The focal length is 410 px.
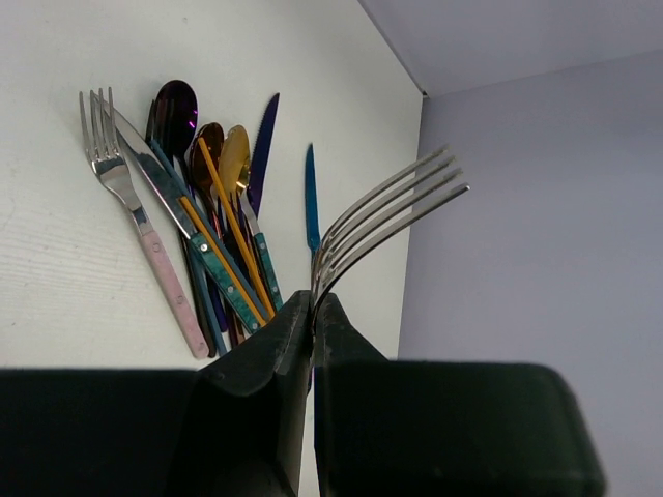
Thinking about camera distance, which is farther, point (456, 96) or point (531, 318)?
point (456, 96)

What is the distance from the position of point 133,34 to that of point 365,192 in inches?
13.69

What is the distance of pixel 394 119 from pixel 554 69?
28.3 cm

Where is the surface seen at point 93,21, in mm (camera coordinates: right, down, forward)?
(-155, -156, 266)

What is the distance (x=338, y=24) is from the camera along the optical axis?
0.51 m

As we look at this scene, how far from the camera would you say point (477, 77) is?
709mm

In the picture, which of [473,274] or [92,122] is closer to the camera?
[92,122]

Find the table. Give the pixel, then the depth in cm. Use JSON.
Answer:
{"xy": [62, 238], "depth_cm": 25.2}

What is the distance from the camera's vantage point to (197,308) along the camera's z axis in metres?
0.34

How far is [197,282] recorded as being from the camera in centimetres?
33.2

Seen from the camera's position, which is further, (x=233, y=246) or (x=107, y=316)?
(x=233, y=246)

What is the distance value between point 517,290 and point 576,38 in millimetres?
382

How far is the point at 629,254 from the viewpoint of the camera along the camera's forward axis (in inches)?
21.94

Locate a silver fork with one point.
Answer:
(392, 208)

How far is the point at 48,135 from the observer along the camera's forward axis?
0.24 metres

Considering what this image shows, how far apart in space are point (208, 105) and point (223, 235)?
0.11 m

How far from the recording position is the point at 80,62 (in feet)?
0.85

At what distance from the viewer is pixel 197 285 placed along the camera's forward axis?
33.3 cm

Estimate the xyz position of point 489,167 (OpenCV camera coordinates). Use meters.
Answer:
(0.279, -0.151, 0.693)
